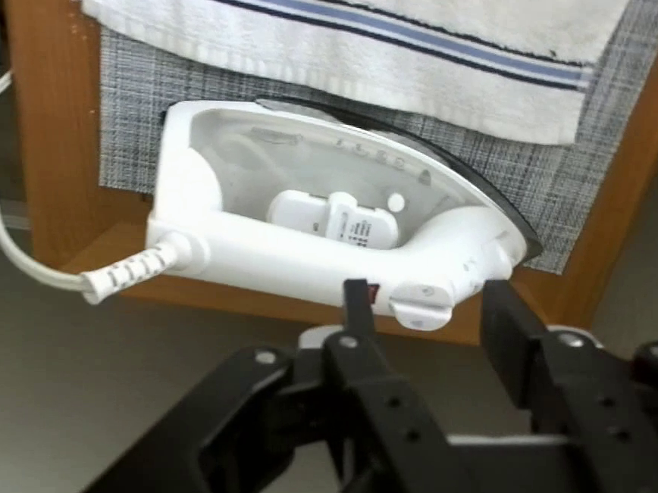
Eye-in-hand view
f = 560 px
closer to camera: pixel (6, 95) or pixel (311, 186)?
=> Comparing pixel (6, 95) with pixel (311, 186), the nearer to the camera is pixel (311, 186).
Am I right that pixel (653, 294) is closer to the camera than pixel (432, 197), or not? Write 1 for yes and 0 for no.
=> 0
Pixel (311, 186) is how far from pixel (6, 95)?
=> The direct distance between pixel (6, 95) and pixel (311, 186) works out to 93.1 cm.
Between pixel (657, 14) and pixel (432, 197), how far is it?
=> distance from pixel (432, 197) to pixel (657, 14) is roughly 16.4 cm
